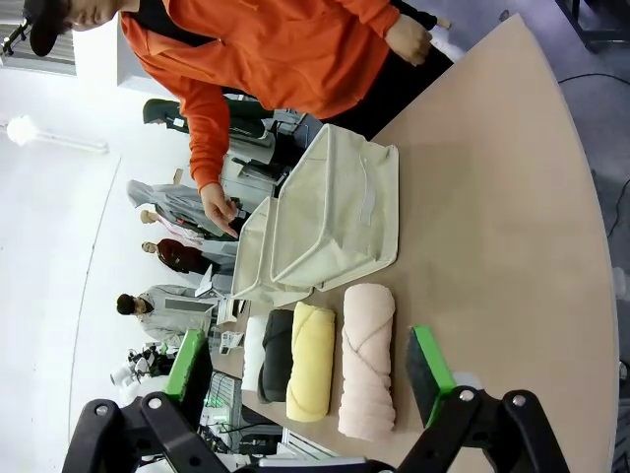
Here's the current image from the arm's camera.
The photo places the yellow towel near x=311, y=361 at a depth of 62 centimeters.
Ranking pixel x=67, y=261 and pixel x=572, y=72 by depth, the farther comes out as pixel x=67, y=261.
When pixel x=315, y=403 and pixel x=110, y=234 are compared by distance to the camera, the closer is pixel x=315, y=403.
